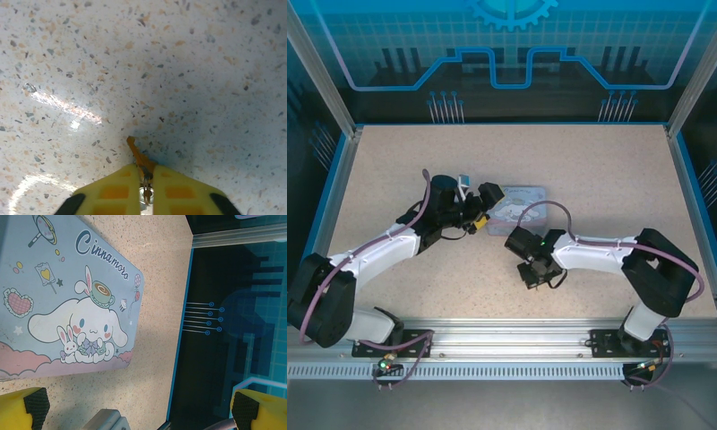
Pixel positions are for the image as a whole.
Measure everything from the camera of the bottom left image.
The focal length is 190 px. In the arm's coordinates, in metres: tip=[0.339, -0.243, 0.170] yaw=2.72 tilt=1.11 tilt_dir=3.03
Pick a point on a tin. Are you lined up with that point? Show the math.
Tin: at (68, 286)
Going straight down, the gripper lands at: (35, 366)
Error right in the image ≈ 0.034 m
Error up in the image ≈ 0.056 m
Image right, in the arm's axes = (cos(yaw), sin(yaw)) = (cos(2.72), sin(2.72)) = (-0.912, 0.409)
Image up, in the arm's axes = (-sin(yaw), cos(yaw)) = (-0.409, -0.912)
Move = error right · image right + error up · image up = 0.034 · (-0.912, 0.409) + 0.056 · (-0.409, -0.912) = (-0.054, -0.037) m
Target = tip + move = (0.339, -0.243) + (-0.054, -0.037) = (0.285, -0.280) m
Distance to move = √((-0.054)² + (-0.037)²) = 0.065 m
Lined up (within 0.02 m)? 0.065 ≥ 0.02, so no
